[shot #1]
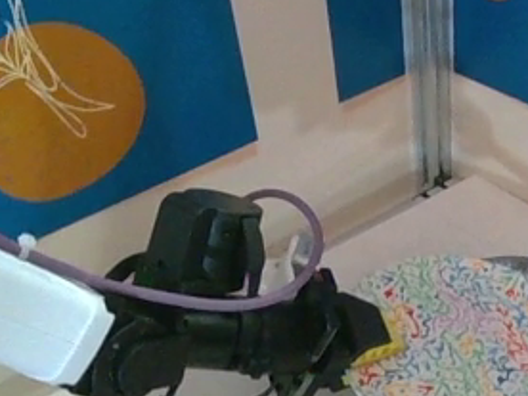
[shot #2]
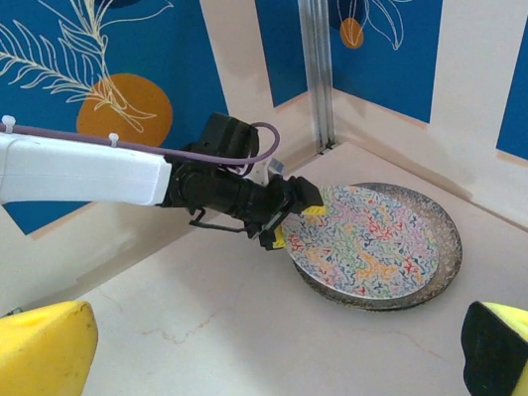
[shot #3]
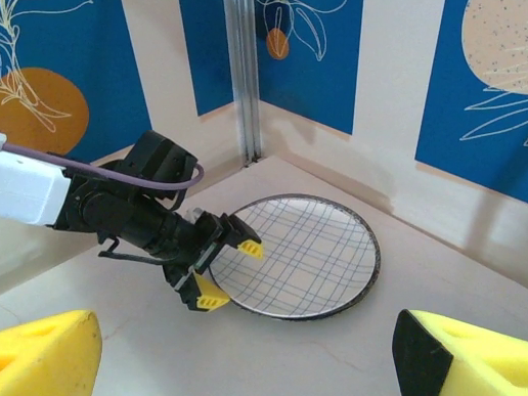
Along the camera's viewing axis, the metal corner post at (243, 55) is 0.826 m out.
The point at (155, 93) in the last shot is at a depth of 0.745 m.
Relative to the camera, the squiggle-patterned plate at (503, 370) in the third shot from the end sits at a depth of 0.608 m.
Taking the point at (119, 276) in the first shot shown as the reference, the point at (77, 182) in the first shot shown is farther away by 0.186 m.
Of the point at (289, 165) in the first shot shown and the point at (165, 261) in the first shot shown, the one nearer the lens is the point at (165, 261) in the first shot shown.
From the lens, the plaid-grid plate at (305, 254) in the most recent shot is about 0.635 m away.
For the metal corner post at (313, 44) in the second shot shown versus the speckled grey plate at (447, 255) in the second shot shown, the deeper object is the metal corner post.
